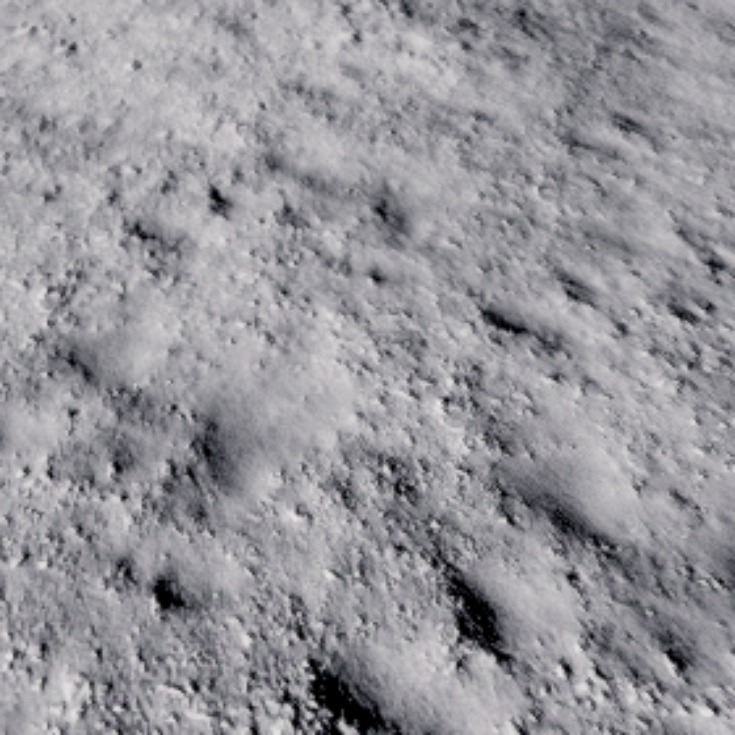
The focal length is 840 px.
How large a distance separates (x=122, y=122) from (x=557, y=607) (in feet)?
28.4

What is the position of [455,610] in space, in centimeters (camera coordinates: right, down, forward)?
(56, 157, 572)

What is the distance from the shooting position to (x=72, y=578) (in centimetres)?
570

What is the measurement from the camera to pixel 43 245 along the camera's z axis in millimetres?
8835

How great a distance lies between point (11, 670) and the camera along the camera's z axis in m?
5.17

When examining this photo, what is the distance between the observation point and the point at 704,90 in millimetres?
12513

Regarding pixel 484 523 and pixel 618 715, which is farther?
pixel 484 523

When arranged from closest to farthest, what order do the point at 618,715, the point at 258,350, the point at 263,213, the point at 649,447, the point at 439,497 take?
the point at 618,715 → the point at 439,497 → the point at 649,447 → the point at 258,350 → the point at 263,213

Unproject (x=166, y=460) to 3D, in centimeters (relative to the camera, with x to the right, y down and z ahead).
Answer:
(-160, 71, 660)

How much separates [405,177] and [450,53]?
3.90m

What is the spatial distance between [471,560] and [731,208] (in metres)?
6.27

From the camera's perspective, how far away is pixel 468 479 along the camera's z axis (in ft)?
21.8

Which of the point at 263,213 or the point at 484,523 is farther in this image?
the point at 263,213

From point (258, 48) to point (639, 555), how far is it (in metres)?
10.1

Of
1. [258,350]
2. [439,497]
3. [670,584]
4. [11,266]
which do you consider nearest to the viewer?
[670,584]

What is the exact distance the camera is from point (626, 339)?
26.6 ft

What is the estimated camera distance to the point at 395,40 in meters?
13.4

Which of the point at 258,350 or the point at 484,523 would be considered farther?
the point at 258,350

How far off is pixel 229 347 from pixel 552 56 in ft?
27.6

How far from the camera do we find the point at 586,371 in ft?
25.3

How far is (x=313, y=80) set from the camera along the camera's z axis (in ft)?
40.2

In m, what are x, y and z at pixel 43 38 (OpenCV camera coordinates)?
(-5.35, -5.45, 13.13)

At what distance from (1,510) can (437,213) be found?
5.77 m
